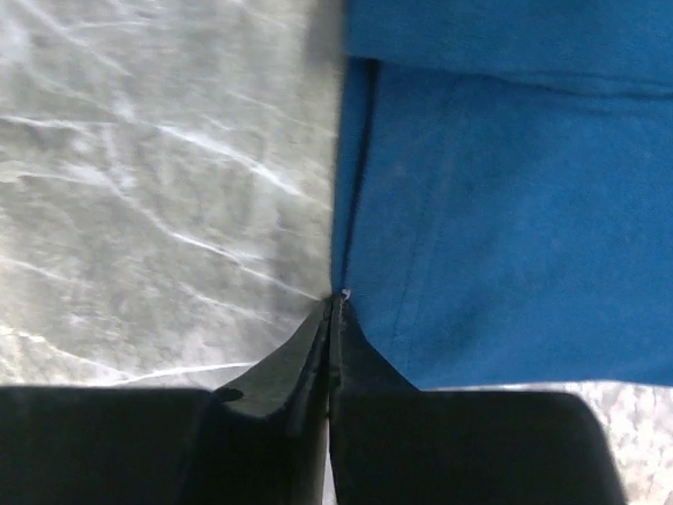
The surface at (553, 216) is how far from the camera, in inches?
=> ~5.6 in.
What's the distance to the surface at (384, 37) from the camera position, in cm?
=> ~11.4 cm.
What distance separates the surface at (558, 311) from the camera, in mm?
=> ~158 mm.
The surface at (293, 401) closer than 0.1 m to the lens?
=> Yes.
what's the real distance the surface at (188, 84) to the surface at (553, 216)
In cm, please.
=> ~11.5 cm.
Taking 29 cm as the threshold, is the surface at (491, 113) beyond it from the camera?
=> No.
